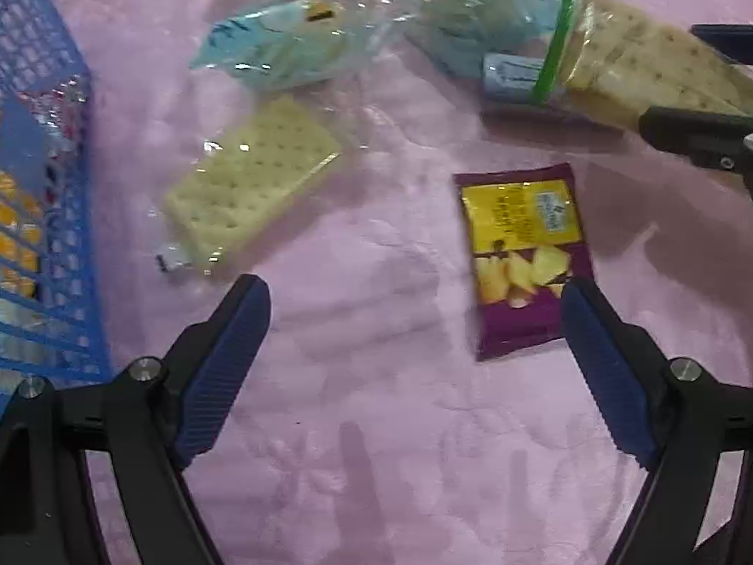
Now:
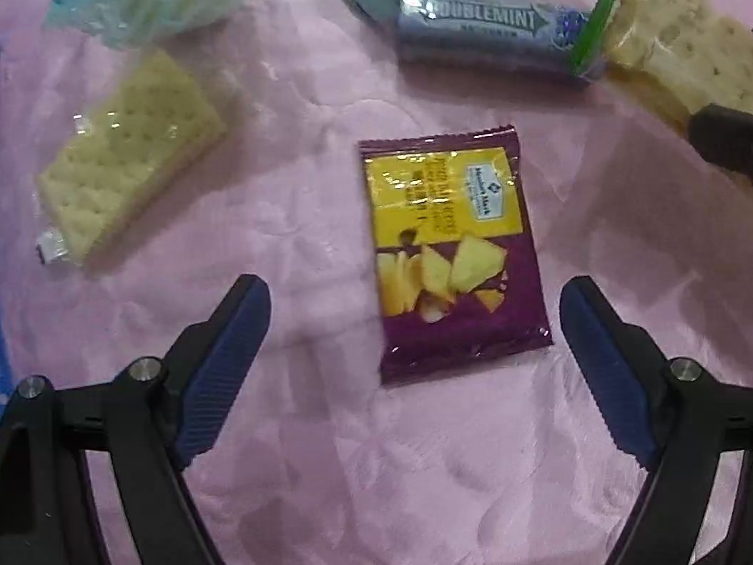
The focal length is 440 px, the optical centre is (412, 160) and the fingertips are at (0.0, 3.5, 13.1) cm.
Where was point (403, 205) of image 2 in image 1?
[493, 222]
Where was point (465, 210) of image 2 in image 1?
[538, 225]
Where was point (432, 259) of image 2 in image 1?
[517, 261]
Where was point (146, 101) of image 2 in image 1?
[276, 136]
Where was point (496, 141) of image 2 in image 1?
[558, 175]
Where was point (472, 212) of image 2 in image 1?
[543, 226]
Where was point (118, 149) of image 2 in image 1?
[251, 174]
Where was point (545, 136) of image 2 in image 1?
[593, 170]
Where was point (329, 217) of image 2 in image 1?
[434, 232]
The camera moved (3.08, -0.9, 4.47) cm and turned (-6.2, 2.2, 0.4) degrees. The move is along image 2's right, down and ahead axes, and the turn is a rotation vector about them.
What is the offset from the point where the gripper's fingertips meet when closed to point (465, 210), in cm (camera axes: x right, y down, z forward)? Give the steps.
Match in image 1: (538, 225)
Lens distortion: too large to triangulate
Depth ≈ 13.8 cm
Right of the camera = (x − centre x) × depth ÷ focal length = (465 − 412) × 13.8 ÷ 440 = 1.7 cm
Down from the camera = (y − centre y) × depth ÷ focal length = (210 − 160) × 13.8 ÷ 440 = 1.6 cm
Offset = (right, down, depth) − fingertips = (1.7, 1.6, 13.8) − (0.0, 3.5, 13.1) = (1.7, -1.9, 0.7) cm
Between the fingers? maybe
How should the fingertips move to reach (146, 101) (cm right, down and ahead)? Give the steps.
Match in image 1: (276, 136)
Lens distortion: too large to triangulate
Depth ≈ 13.9 cm
Right of the camera ≈ -9.8 cm
Down from the camera ≈ -2.2 cm
Offset = (right, down, depth) − fingertips = (-9.8, -2.2, 13.9) − (0.0, 3.5, 13.1) = (-9.8, -5.7, 0.8) cm
Between the fingers? no
